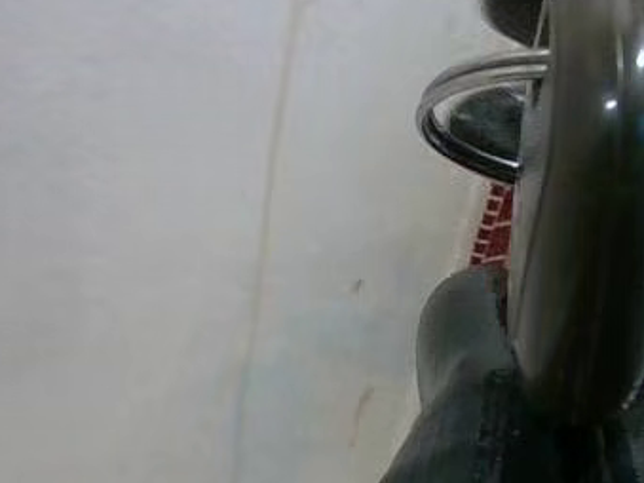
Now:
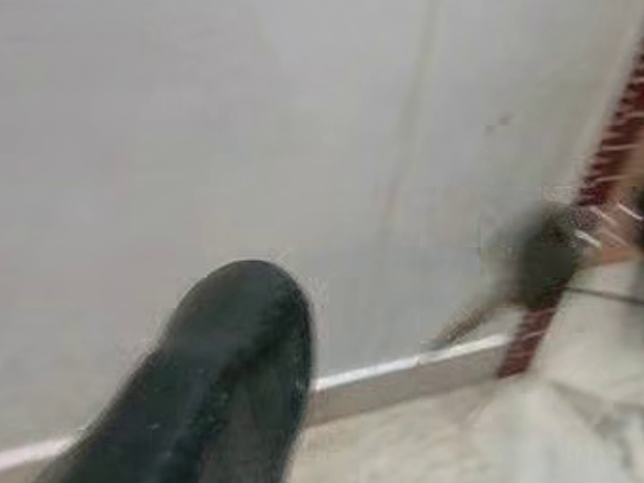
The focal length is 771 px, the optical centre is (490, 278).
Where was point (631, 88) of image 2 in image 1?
[483, 235]
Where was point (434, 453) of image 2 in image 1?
out of view
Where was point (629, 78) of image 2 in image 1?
[480, 224]
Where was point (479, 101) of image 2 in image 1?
[329, 267]
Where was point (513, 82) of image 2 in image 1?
[362, 243]
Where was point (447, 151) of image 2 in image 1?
[300, 321]
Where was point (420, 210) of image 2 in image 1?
[278, 386]
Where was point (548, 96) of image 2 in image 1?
[399, 251]
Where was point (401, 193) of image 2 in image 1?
[255, 372]
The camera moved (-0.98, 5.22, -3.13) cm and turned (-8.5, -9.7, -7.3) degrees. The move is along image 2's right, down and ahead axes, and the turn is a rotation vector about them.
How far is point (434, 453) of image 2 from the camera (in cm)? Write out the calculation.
Match in image 1: out of view, so can't triangulate
Estimated depth ~ 113.2 cm
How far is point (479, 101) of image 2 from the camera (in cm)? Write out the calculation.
Match in image 1: (329, 267)
Lens distortion: small
With the camera's turn undone = (329, 267) rotated by (8.5, 9.7, 7.3) degrees = (470, 141)
Disparity in y = 141 - 101 = 40 px
Pixels from centre = 141 - 278 = -137 px
Depth = (focal length * move down - pixels from centre * move ahead) / disparity = (771 * 5.22 - (-137) * (-3.13)) / 40 = (4024.62 - 428.81) / 40 = 3595.81 / 40 = 89.9 cm
